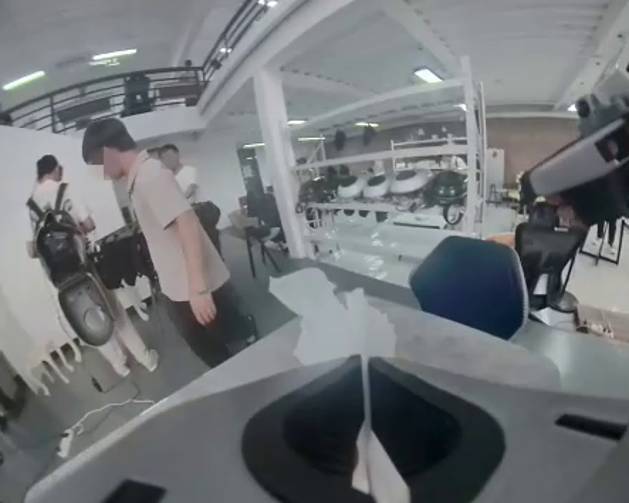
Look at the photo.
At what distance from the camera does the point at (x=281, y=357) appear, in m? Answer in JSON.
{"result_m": 0.49}
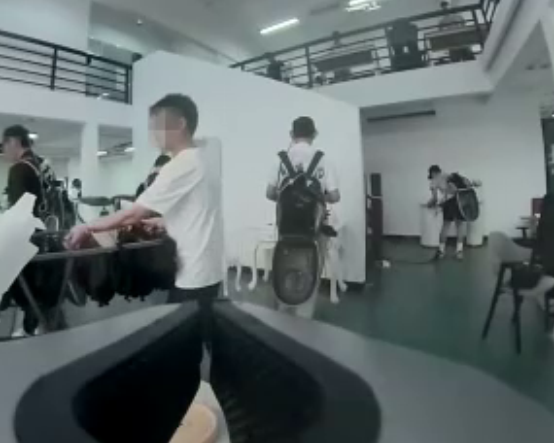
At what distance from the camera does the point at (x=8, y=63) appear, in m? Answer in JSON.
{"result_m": 2.75}
